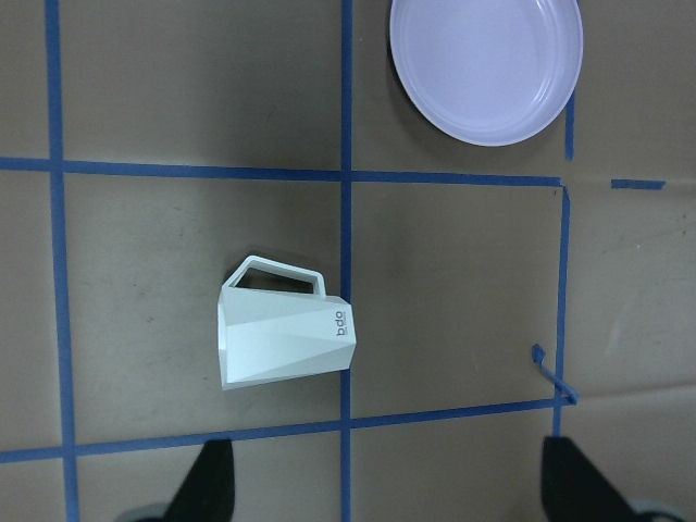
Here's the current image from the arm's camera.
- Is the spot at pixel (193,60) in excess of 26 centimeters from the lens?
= yes
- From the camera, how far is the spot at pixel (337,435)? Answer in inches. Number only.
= 19.1
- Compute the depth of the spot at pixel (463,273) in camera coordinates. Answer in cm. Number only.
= 50.6
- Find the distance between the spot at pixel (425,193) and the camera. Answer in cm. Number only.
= 48.7
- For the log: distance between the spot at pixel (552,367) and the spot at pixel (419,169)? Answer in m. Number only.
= 0.262
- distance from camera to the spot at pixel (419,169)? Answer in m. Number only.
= 0.483
